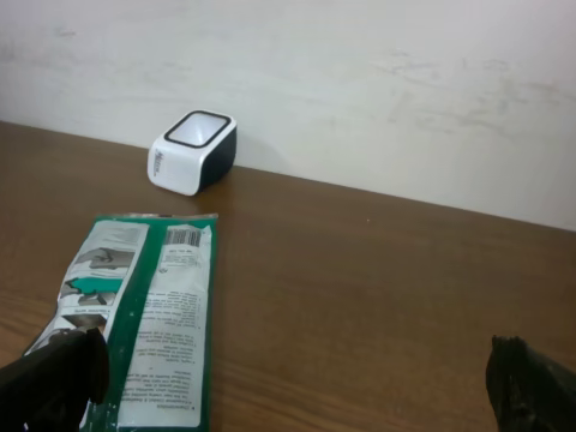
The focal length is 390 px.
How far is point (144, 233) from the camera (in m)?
0.418
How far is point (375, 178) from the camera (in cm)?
61.0
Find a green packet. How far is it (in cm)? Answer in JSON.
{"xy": [137, 287], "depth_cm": 33.7}
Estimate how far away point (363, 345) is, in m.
0.335
